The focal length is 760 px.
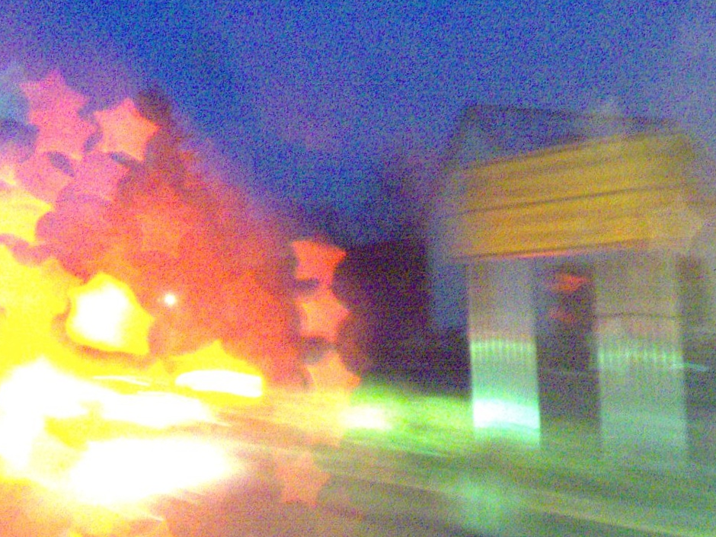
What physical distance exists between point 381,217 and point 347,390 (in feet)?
131

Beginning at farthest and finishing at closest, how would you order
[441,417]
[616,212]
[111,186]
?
[111,186] → [441,417] → [616,212]

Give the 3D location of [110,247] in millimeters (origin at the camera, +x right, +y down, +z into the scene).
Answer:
(-20789, -1656, 64066)

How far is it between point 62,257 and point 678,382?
7850 cm

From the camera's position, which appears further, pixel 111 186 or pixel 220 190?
pixel 220 190

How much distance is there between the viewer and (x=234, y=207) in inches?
2871

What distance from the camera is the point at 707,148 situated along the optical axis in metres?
5.78

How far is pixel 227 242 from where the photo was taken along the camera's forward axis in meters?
65.3

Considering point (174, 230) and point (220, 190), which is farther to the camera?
point (220, 190)

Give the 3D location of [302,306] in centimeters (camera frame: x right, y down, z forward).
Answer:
(-286, 192, 3899)

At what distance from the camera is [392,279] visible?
3031cm

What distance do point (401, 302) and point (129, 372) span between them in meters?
25.4

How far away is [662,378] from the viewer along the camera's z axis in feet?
19.5

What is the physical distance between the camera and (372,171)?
48437 mm

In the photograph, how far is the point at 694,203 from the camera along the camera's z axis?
5879 mm

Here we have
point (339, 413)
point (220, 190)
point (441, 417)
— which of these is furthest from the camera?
point (220, 190)

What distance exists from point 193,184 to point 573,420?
201 feet

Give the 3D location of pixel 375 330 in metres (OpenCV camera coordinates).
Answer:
(0.76, 2.56, 31.92)

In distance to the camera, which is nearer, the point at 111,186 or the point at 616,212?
the point at 616,212

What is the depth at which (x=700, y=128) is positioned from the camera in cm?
579

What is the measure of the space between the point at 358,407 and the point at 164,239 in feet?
198

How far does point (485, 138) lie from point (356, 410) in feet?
9.67

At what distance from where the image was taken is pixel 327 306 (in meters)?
36.5
